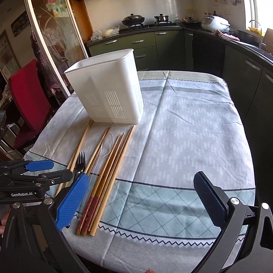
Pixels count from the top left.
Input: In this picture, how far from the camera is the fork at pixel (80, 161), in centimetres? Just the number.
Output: 26.2
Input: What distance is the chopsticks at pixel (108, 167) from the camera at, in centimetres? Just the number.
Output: 23.8
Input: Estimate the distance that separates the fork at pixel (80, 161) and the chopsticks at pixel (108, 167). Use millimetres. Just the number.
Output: 74
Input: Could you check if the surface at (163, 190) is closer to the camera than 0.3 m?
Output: yep
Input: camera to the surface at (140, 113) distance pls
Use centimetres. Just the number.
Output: 28.4
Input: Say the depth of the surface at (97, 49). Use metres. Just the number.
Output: 1.355
